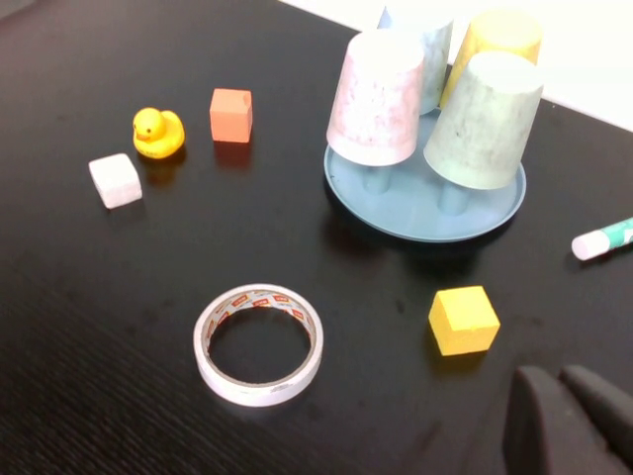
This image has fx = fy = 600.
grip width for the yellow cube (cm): 5.0
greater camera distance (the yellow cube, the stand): stand
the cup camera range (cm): 44.4
